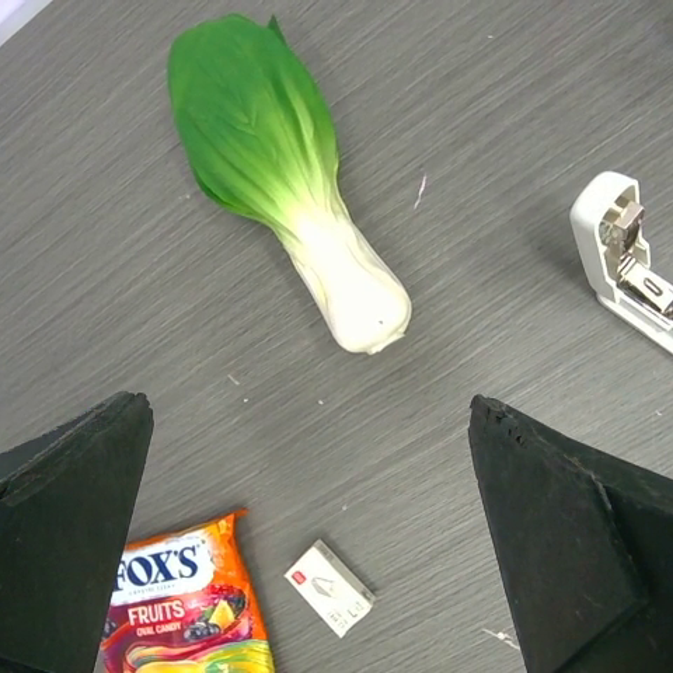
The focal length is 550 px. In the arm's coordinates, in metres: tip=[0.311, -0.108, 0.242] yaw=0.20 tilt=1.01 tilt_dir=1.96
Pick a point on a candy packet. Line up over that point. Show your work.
Candy packet: at (184, 616)
Spot straight below the gripper: (407, 403)
Gap right in the image ≈ -0.147 m
Gap up in the image ≈ -0.143 m
Image right, in the arm's axes = (cos(yaw), sin(yaw)) = (cos(0.20), sin(0.20)) = (0.980, 0.199)
Image up, in the arm's axes = (-sin(yaw), cos(yaw)) = (-0.199, 0.980)
Move = gap right * image right + gap up * image up = -0.147 * (0.980, 0.199) + (-0.143) * (-0.199, 0.980) = (-0.116, -0.169) m
New position = tip + move = (0.311, -0.108) + (-0.116, -0.169) = (0.195, -0.277) m
Length of the move = sqrt((-0.116)^2 + (-0.169)^2) = 0.205 m
Lined up to begin with (within 0.02 m)? 0.205 >= 0.02, so no
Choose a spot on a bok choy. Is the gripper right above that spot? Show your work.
Bok choy: at (253, 115)
Spot straight below the gripper: (407, 403)
Gap right in the image ≈ -0.083 m
Gap up in the image ≈ 0.175 m
Image right, in the arm's axes = (cos(yaw), sin(yaw)) = (cos(0.20), sin(0.20)) = (0.980, 0.199)
Image up, in the arm's axes = (-sin(yaw), cos(yaw)) = (-0.199, 0.980)
Move = gap right * image right + gap up * image up = -0.083 * (0.980, 0.199) + 0.175 * (-0.199, 0.980) = (-0.116, 0.155) m
New position = tip + move = (0.311, -0.108) + (-0.116, 0.155) = (0.195, 0.047) m
Length of the move = sqrt((-0.116)^2 + 0.155^2) = 0.194 m
Lined up (within 0.02 m)? 0.194 >= 0.02, so no
